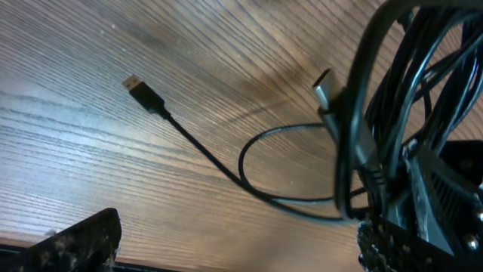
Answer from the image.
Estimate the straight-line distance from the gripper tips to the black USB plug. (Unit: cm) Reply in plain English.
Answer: Approximately 18.6 cm.
